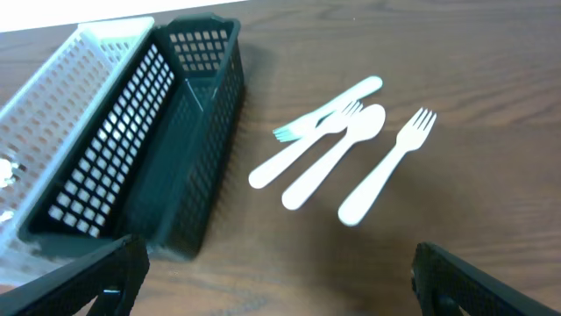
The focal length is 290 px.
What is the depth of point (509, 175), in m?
0.271
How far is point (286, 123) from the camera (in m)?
0.354
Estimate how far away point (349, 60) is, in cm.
40.4
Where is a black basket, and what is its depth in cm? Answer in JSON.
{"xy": [133, 184], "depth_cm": 33.3}
